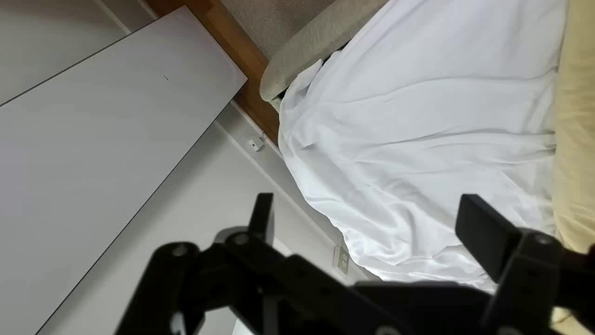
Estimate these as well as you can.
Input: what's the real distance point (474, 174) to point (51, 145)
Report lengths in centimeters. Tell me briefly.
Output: Best guess: 85.5 centimeters.
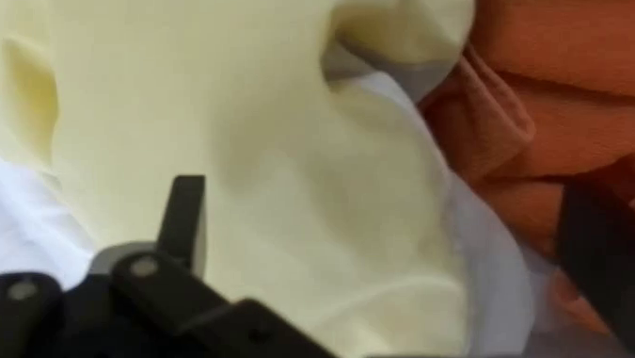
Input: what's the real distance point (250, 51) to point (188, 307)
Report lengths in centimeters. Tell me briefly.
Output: Best guess: 10.5 centimeters.
